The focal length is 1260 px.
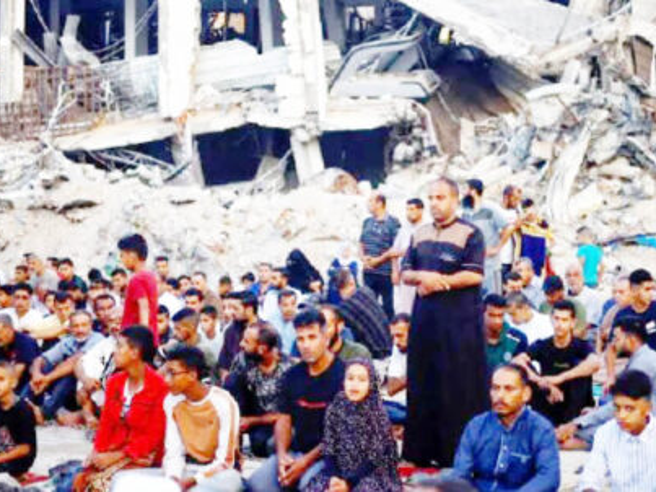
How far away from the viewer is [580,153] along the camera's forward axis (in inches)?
725

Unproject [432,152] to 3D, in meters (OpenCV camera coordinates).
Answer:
(1.79, -1.61, 21.63)

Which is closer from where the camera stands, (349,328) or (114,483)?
(114,483)

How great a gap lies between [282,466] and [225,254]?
1077cm

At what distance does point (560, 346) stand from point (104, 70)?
1609cm

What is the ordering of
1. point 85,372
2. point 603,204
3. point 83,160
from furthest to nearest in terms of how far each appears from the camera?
point 83,160 > point 603,204 > point 85,372

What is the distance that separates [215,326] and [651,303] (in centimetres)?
370

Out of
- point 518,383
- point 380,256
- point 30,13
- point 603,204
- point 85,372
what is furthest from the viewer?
point 30,13

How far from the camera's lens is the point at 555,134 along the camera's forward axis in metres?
18.9

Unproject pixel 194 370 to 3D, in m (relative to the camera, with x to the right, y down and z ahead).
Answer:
(-0.70, 0.66, 6.63)

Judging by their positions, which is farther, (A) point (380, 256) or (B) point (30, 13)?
(B) point (30, 13)

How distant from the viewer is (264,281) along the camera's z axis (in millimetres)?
13138

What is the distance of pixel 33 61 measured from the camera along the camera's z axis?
2406cm

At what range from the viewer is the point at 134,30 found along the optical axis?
79.6ft

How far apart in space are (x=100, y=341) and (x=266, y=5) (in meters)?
14.9

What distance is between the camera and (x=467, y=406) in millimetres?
7186

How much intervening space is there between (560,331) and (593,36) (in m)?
13.4

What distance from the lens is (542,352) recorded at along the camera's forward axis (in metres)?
8.59

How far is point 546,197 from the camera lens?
60.0 ft

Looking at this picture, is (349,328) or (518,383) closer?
(518,383)

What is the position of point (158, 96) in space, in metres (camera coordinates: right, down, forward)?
(-3.00, -2.64, 22.30)

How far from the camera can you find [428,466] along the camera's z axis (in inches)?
287

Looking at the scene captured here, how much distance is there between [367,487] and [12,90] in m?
17.9
